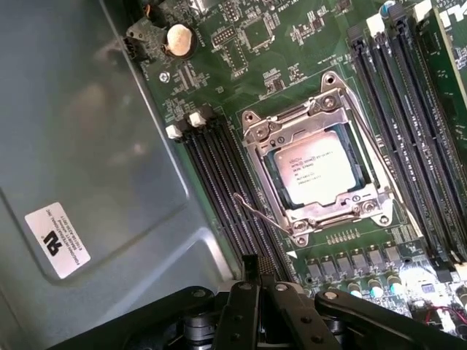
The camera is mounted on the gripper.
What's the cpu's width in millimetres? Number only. 43
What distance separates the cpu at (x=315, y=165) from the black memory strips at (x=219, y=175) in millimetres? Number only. 68
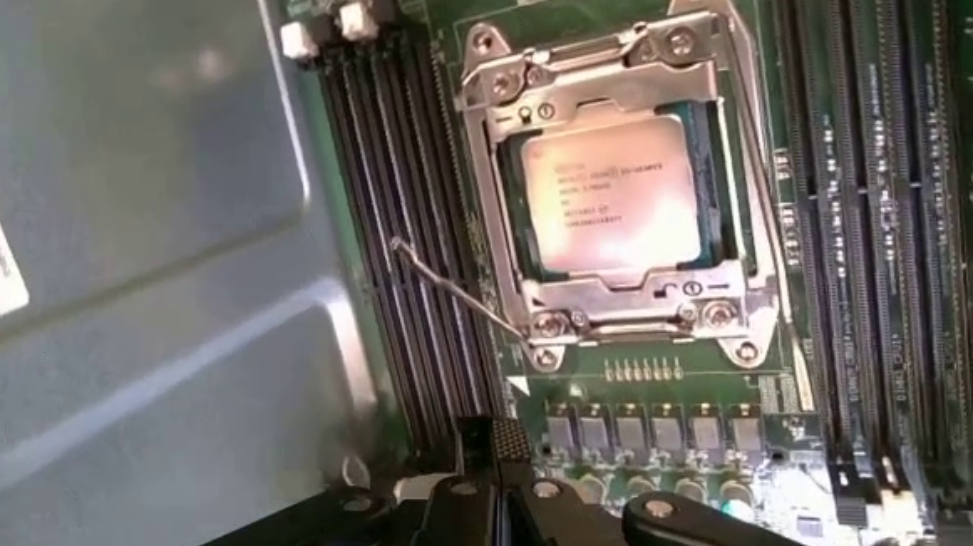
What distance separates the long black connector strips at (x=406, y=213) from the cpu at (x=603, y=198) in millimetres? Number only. 62
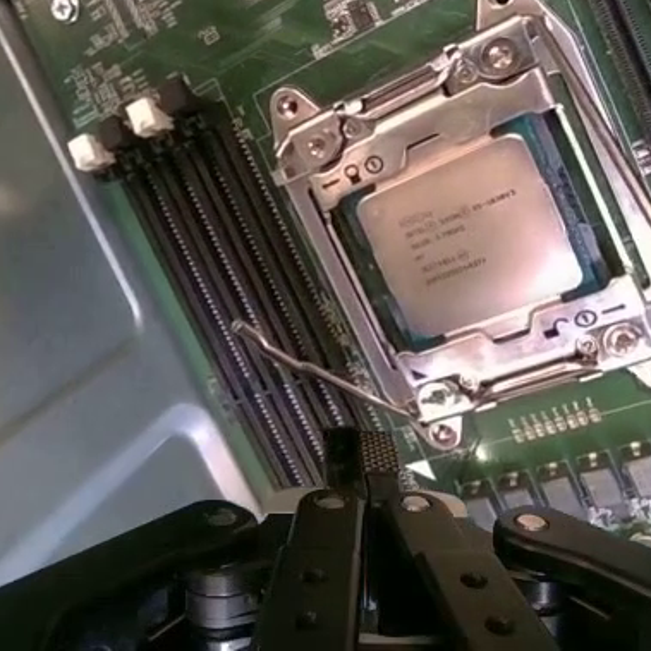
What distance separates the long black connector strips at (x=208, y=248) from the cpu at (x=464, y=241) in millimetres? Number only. 68
